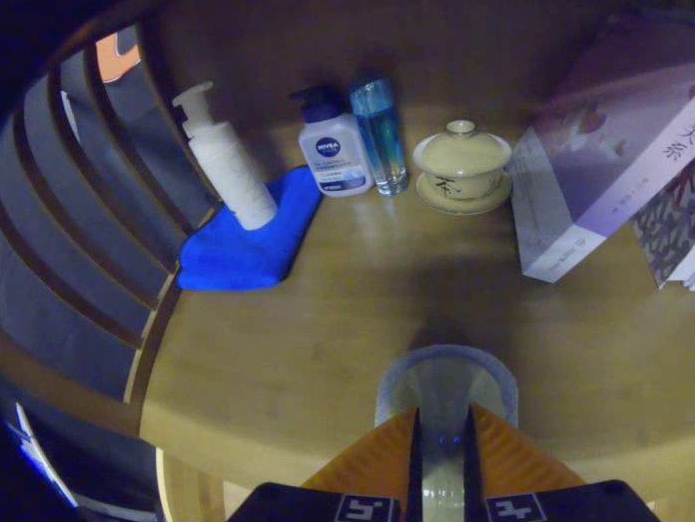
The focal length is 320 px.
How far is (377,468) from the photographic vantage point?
84mm

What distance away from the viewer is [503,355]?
0.580 ft

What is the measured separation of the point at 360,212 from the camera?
31.1cm

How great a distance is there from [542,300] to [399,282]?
10.7 cm

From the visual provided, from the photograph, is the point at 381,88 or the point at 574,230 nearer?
the point at 574,230

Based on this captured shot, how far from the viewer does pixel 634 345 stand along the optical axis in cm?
14.1

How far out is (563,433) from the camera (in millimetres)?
129

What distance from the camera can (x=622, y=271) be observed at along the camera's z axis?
17.8 centimetres

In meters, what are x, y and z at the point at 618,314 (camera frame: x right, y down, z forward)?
(0.183, 0.041, 0.160)

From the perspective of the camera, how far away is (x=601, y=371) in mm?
142

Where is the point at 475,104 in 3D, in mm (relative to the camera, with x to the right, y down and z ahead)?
(101, -164, 240)

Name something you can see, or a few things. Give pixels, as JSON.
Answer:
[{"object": "clear cup", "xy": [446, 387]}]

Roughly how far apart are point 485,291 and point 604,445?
0.150 metres

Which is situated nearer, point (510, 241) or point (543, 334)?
point (543, 334)

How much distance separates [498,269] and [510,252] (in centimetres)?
2.1

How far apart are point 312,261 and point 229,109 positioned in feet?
0.711

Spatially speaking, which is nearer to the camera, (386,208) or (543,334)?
(543,334)

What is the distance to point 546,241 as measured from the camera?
6.95 inches
